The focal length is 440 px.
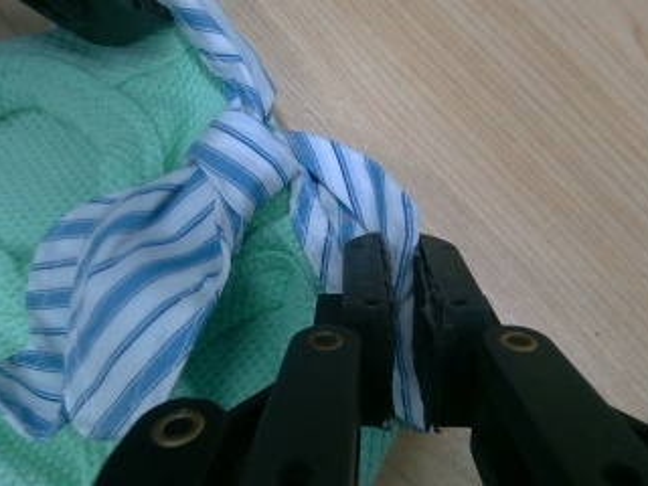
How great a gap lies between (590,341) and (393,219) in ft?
0.224

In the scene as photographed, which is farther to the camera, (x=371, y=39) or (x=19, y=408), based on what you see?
(x=371, y=39)

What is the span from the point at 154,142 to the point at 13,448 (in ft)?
0.219

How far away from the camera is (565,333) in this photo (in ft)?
0.367

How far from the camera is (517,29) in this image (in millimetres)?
129

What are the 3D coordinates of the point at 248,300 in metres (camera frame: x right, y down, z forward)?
(-0.016, 0.012, 0.094)

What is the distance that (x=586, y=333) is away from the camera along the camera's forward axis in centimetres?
11.1

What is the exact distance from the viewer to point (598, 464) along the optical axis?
44mm

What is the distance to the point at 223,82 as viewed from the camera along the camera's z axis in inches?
4.01

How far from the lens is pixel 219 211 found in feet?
0.284

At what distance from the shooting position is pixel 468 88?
127 millimetres

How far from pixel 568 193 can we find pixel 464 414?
0.077 metres

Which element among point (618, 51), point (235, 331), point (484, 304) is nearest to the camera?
point (484, 304)

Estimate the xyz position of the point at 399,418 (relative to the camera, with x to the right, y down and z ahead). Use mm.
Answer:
(15, 35, 87)

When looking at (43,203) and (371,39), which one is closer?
(43,203)

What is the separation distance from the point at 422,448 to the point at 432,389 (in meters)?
0.044

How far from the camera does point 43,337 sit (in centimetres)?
9.1

